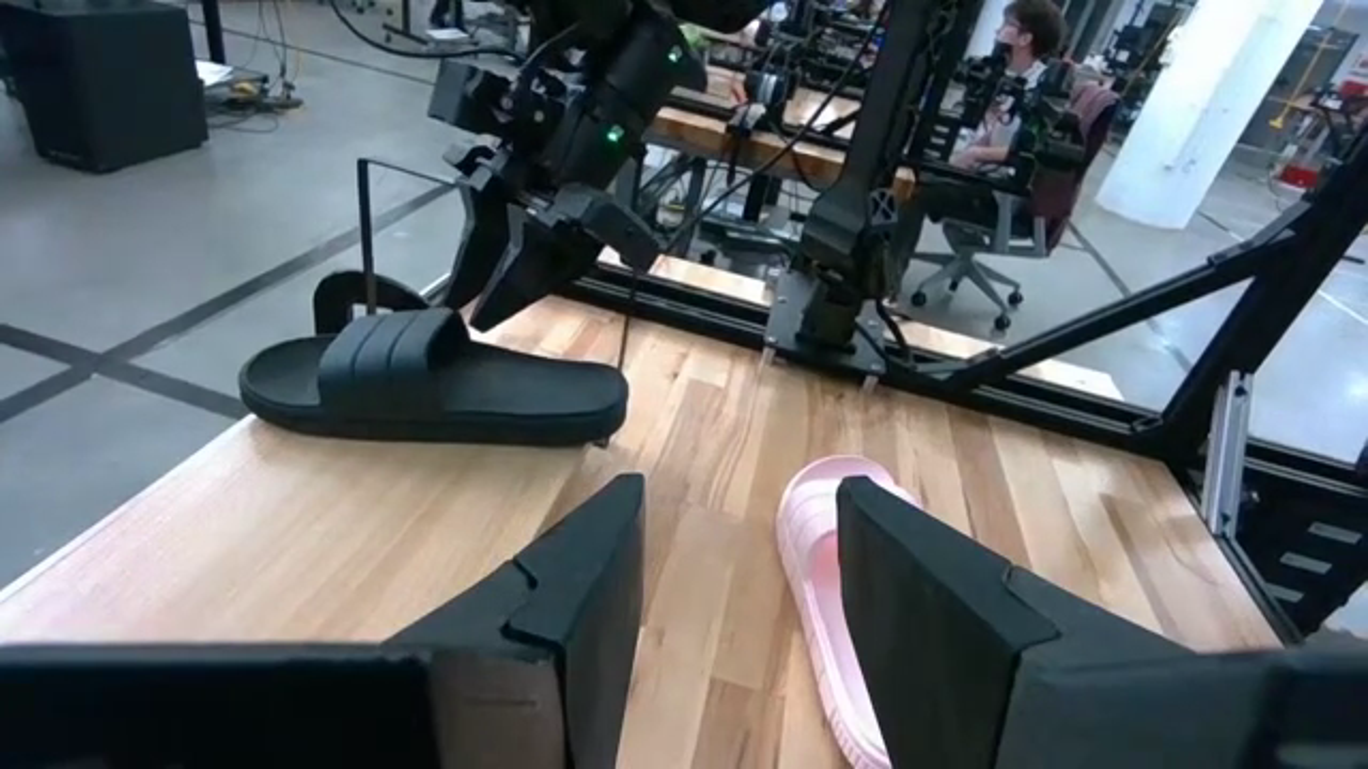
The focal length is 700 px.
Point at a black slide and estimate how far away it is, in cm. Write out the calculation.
Location: (396, 381)
Edges: (431, 441), (436, 309)
Apparent size = sqrt((436 - 431)^2 + (441 - 309)^2) = 132 px
True size: about 8.9 cm
Distance = focal length * true size / apparent size = 700 * 8.9 / 132 = 47.2 cm
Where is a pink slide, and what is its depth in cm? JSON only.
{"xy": [804, 526], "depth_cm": 47.9}
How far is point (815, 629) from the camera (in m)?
0.417
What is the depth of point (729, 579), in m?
0.458
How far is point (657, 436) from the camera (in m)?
0.574
